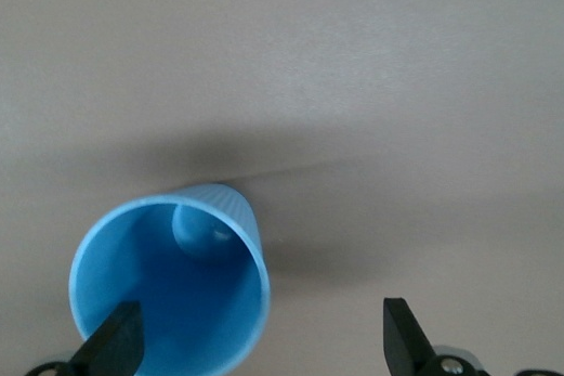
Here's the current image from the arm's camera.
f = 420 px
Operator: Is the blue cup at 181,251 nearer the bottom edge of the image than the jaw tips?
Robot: No
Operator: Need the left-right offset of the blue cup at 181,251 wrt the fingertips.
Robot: Left: 2.4 inches
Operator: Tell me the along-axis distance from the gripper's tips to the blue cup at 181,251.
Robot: 4.5 inches
